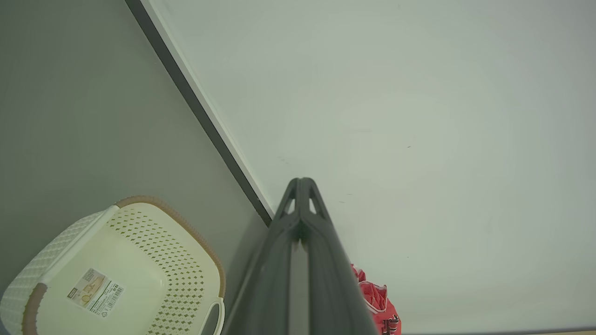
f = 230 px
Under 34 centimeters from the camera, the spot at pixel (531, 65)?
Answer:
nope
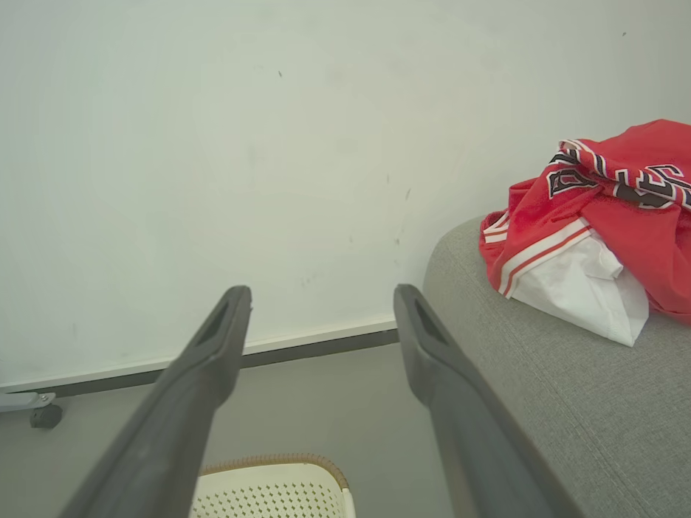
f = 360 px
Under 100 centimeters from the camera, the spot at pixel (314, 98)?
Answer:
yep
